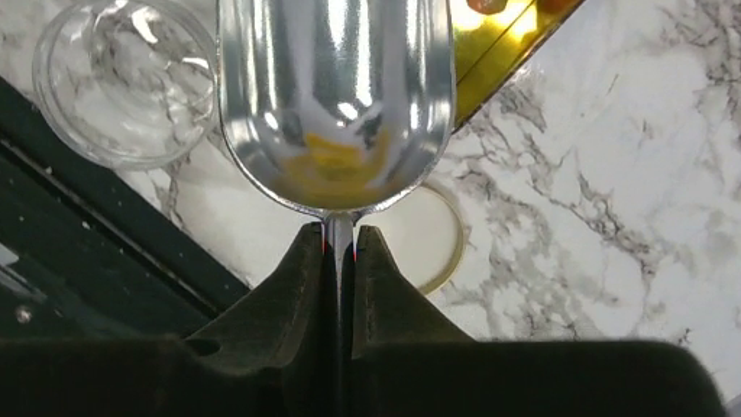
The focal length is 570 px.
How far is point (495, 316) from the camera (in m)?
0.395
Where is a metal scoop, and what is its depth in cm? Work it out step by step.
Position in the image: (337, 76)
Edges: (220, 97), (453, 94)
Span in pixels = √((453 − 220)² + (97 − 94)²) = 233 px
Actual span ≈ 5.5 cm
Depth = focal length × actual span ÷ span in pixels = 570 × 5.5 ÷ 233 = 13.5 cm
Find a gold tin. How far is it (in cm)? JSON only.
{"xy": [495, 47], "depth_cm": 31.4}
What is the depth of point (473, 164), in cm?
35.1
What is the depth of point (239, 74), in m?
0.127
